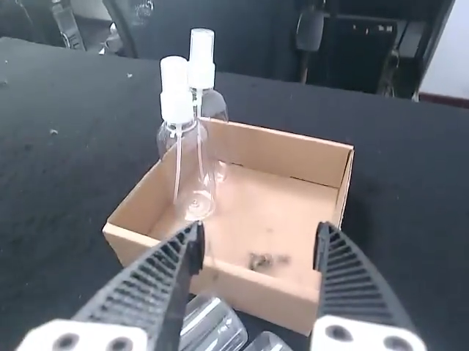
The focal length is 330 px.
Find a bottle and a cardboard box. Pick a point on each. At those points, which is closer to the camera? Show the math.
Bottle: at (183, 138), depth ≈ 24.6 cm
Cardboard box: at (286, 184), depth ≈ 30.9 cm
Depths: 24.6 < 30.9
Closer to the camera: bottle
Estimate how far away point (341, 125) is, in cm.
36.8
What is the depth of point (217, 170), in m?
0.32
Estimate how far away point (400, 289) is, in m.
0.24
